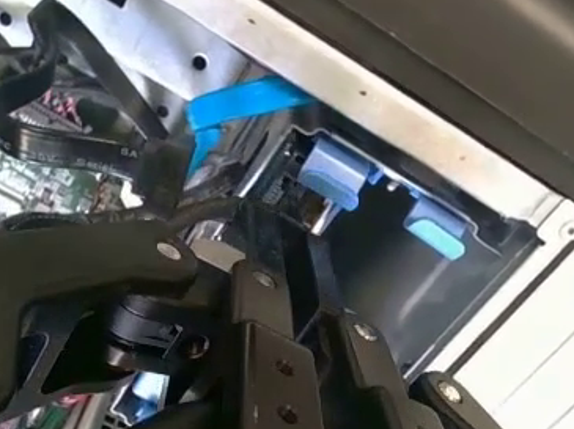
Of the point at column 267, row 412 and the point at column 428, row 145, the point at column 267, row 412 is higher.
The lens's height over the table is 30 centimetres.
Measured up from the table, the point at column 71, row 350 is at 22 centimetres.
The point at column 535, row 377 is 0 centimetres above the table.
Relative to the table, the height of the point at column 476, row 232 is 15 centimetres.
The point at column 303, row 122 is 15 centimetres above the table.
